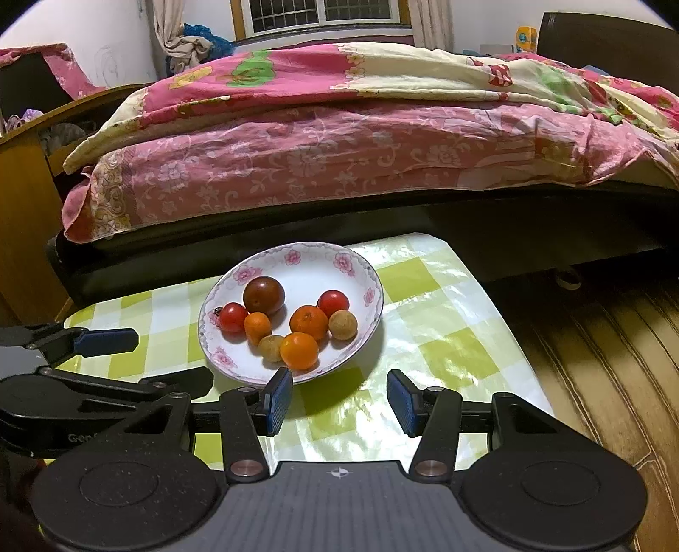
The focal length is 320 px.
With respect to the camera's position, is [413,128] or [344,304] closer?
[344,304]

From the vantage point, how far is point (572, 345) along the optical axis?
540 mm

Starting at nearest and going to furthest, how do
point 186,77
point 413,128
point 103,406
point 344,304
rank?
point 103,406 < point 344,304 < point 413,128 < point 186,77

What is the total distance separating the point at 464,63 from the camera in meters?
0.350

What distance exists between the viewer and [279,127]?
0.316 m

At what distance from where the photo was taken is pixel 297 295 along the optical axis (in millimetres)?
329

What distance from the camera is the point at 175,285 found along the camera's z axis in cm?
36.3

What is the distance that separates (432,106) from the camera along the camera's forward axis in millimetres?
324

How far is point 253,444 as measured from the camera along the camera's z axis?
6.4cm

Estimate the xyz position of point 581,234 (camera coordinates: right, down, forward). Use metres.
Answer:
(0.415, -0.112, 0.423)

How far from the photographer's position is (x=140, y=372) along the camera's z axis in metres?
0.279

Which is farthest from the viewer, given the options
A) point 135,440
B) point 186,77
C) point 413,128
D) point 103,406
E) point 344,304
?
point 186,77

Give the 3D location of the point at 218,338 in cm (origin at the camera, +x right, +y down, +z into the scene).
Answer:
(-11.9, 3.8, 28.4)

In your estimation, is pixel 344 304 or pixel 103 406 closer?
pixel 103 406

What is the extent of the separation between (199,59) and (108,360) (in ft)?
8.431

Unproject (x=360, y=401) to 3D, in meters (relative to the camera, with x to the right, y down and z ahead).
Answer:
(0.014, 0.083, 0.245)

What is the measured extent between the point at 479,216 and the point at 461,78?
20.0 cm

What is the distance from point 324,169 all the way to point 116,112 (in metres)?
0.412

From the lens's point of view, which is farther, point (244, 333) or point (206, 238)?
point (206, 238)

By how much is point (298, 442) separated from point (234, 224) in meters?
0.263

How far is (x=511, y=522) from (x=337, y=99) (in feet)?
1.291

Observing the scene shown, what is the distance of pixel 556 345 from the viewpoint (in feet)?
1.794

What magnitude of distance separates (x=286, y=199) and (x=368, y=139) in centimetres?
11.7
